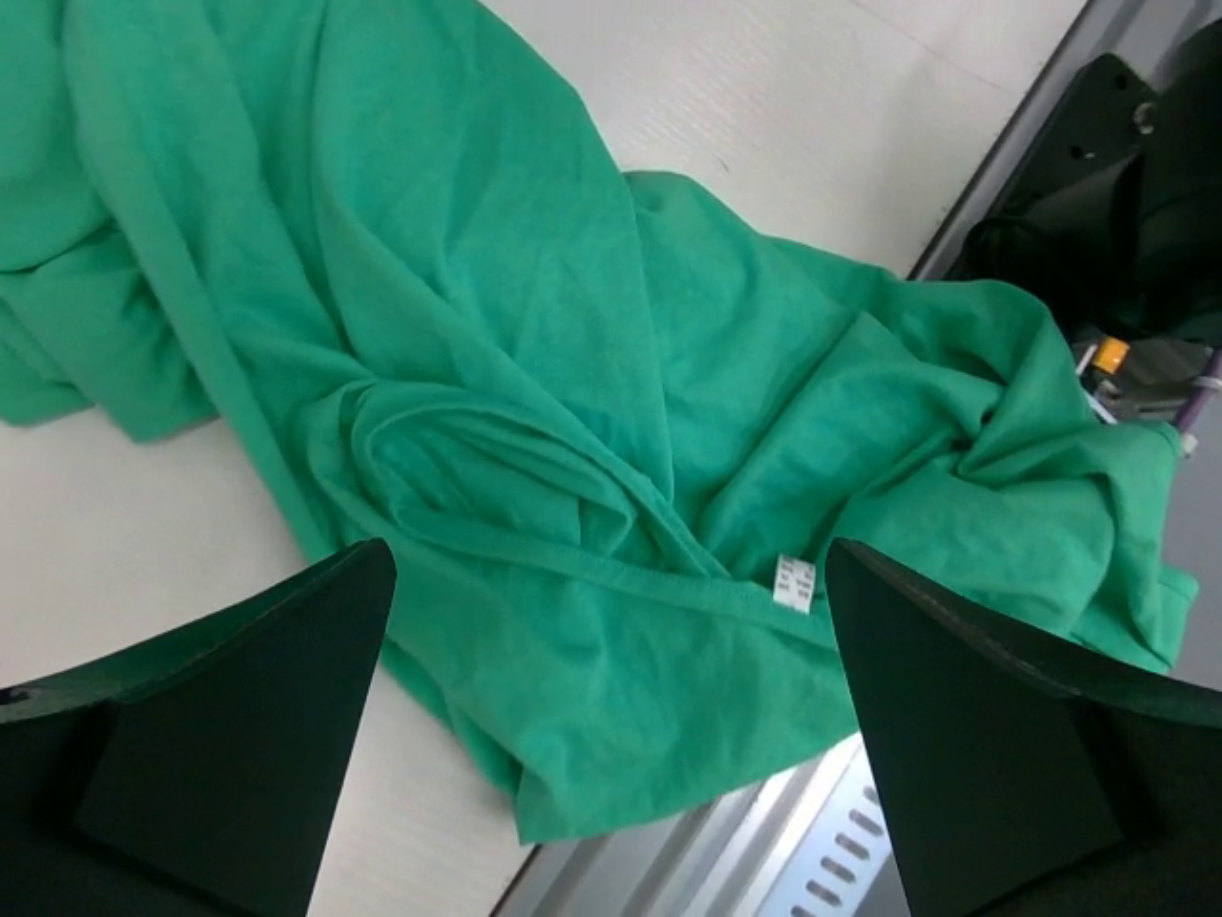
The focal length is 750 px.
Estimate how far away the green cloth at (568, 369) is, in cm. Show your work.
Physical span ≈ 19.9 cm
Opposite edges: (402, 682), (671, 176)
Apparent span = sqrt((671 - 402)^2 + (682 - 176)^2) = 573 px
Depth = focal length * physical span / apparent span = 750 * 19.9 / 573 = 26.0 cm
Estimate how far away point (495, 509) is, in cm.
25.6
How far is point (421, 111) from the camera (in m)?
0.227
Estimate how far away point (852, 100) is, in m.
0.310
